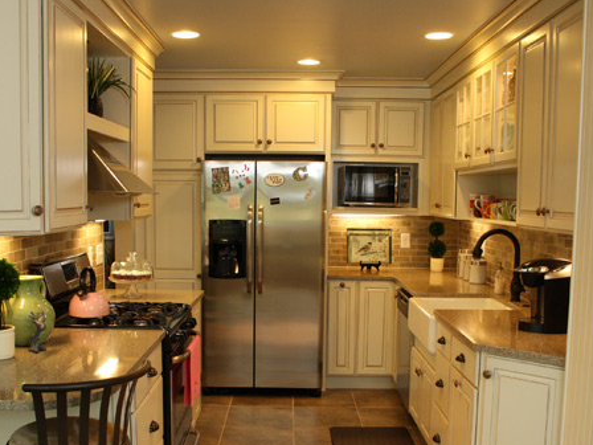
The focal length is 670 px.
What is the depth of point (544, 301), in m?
2.967
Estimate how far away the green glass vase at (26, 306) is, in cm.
268.8
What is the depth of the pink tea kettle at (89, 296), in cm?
316.4
